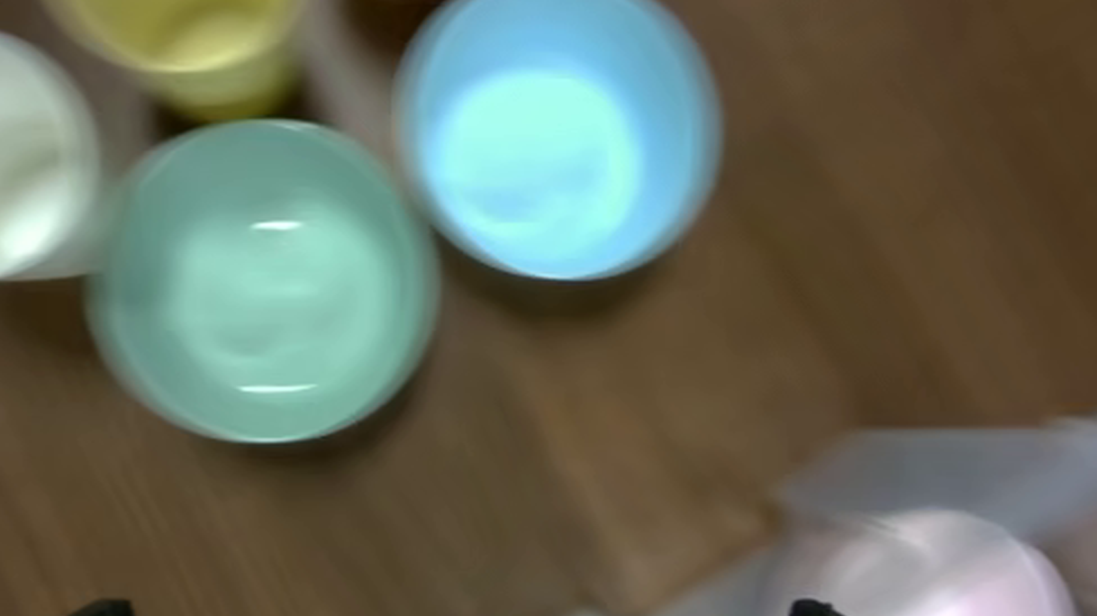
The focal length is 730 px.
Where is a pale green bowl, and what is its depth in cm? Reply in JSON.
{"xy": [266, 284], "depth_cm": 31.5}
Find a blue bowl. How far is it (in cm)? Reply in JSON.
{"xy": [560, 115], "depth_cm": 32.8}
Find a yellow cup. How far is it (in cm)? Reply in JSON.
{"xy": [196, 28], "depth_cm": 31.1}
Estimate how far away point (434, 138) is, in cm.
32.2
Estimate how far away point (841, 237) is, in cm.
35.2
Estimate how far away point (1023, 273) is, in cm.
36.5
